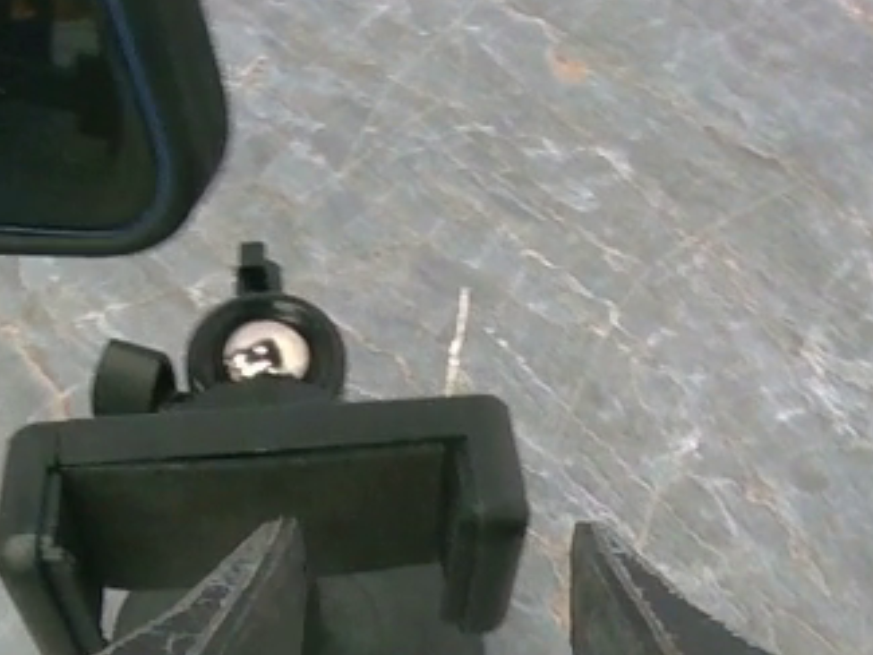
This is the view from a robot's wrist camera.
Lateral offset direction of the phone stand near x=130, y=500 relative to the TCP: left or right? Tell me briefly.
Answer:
Left.
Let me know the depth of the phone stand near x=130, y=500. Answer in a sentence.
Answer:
The depth is 17.6 centimeters.
